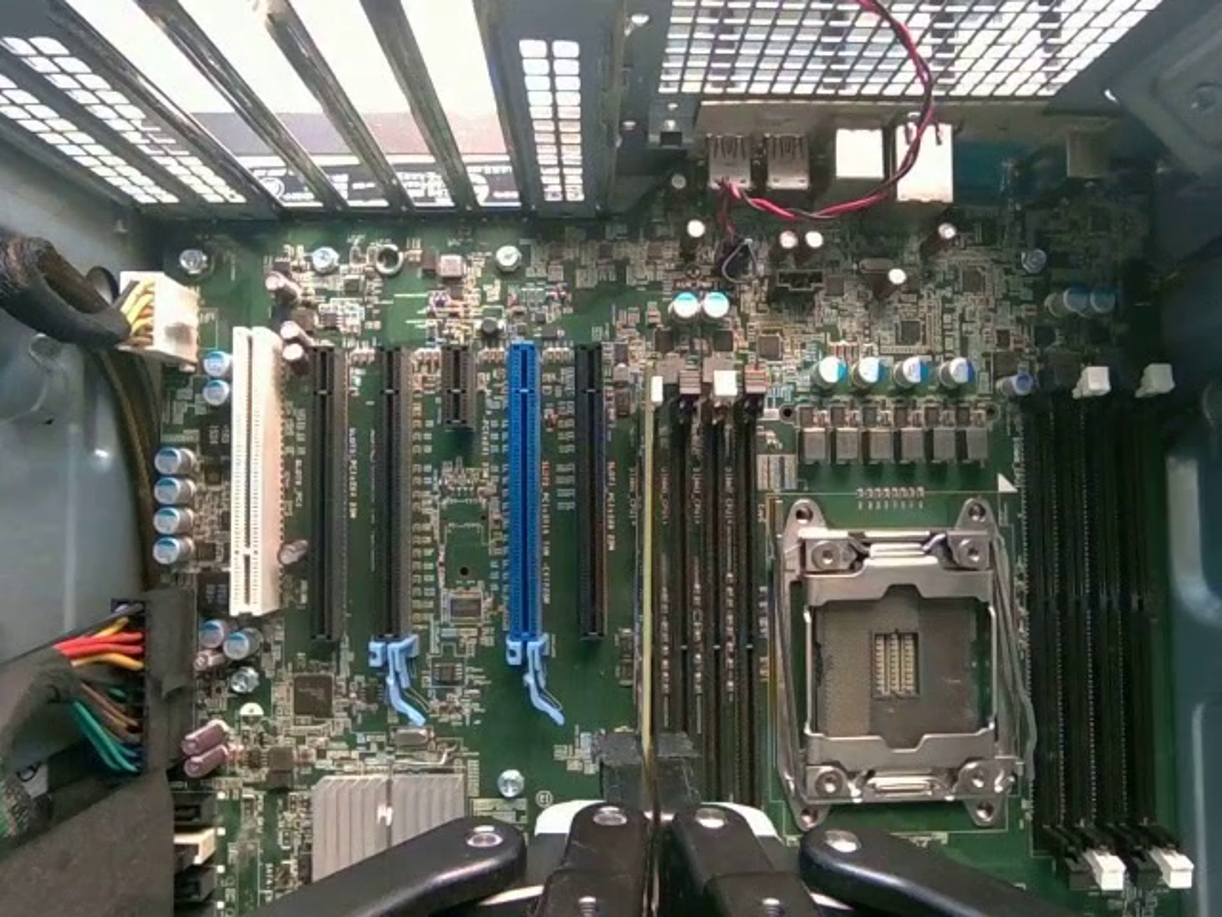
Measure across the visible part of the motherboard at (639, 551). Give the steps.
Actual size ≈ 30.6 cm
Edge pixels: (159, 558), (1140, 545)
Size in the image = √((1140 - 159)² + (558 - 545)²) = 981 px
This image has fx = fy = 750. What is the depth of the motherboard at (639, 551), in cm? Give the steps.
Depth = focal length × actual size / size in the image = 750 × 30.6 / 981 = 23.4 cm
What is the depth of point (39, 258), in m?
0.18
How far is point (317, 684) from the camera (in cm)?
23.3
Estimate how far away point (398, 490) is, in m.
0.23
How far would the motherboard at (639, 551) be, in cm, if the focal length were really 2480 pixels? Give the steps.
Depth = focal length × actual size / size in the image = 2480 × 30.6 / 981 = 77.4 cm
